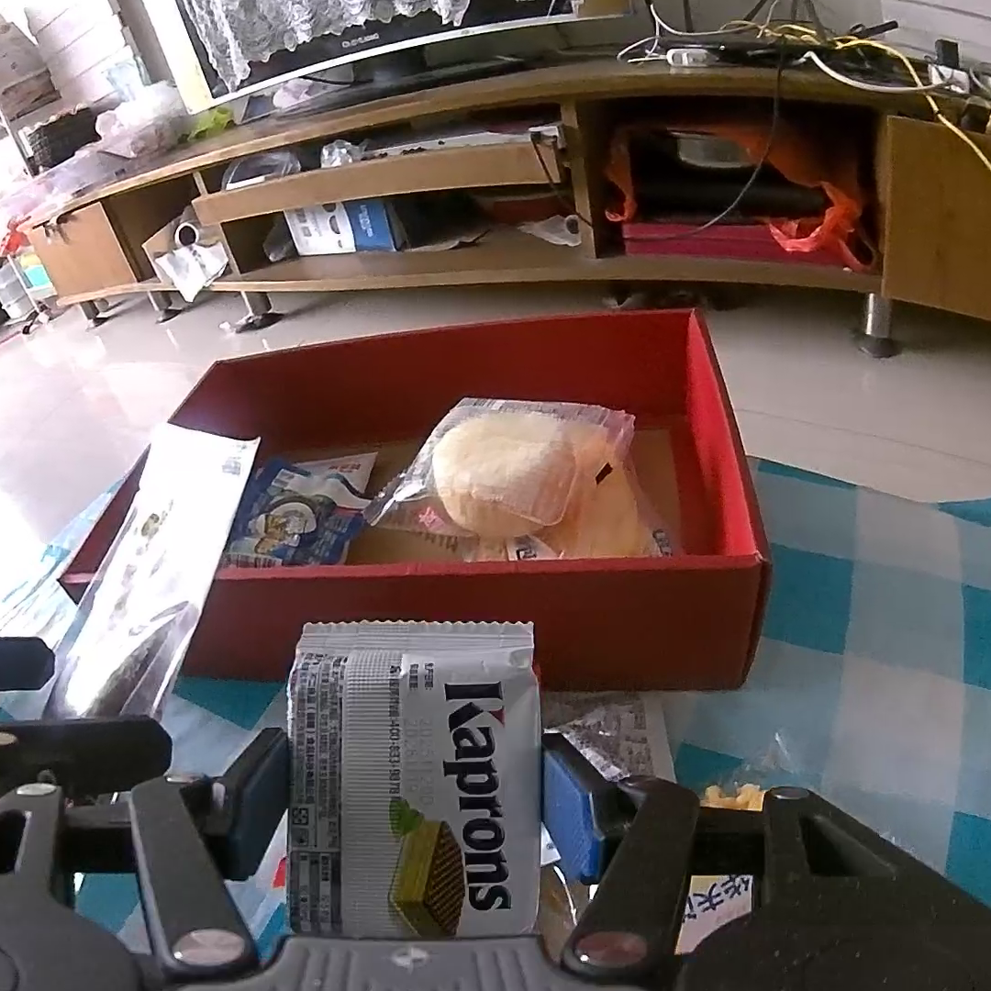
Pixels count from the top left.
> To set a sponge in the opposite half of the image from the part of the box at [675, 622], should the robot put it in the left or right half?
a: right
b: left
b: left
> With the least rotation, the arm should get the box at [675, 622] off the edge of the image. Should the camera yaw right or left?
a: right
b: left
b: left
